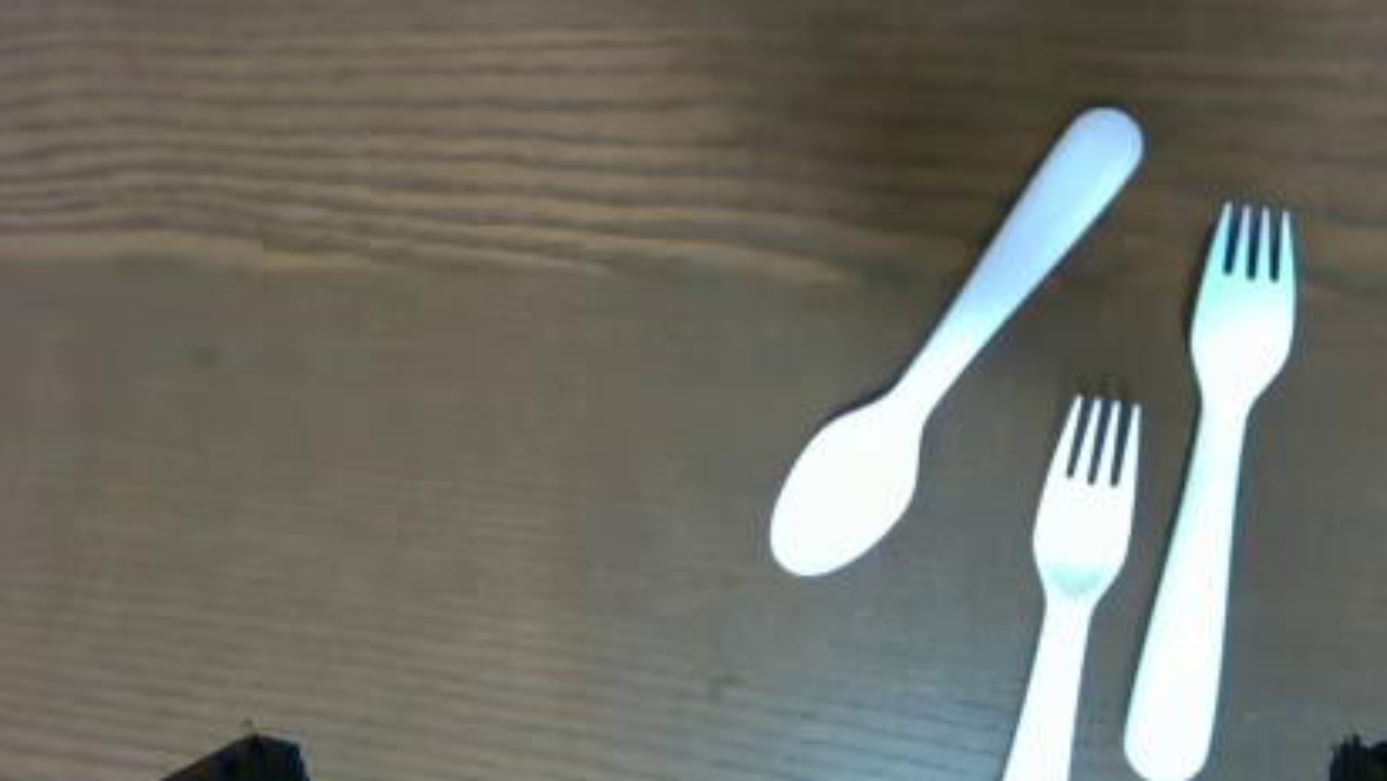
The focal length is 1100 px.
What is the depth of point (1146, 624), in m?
0.30
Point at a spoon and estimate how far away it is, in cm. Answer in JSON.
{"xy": [850, 483], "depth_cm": 31.7}
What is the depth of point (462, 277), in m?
0.35
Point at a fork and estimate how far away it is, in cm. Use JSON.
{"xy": [1247, 291], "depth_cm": 29.9}
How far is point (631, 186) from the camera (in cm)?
34.2
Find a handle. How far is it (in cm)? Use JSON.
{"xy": [1089, 163], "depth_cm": 31.3}
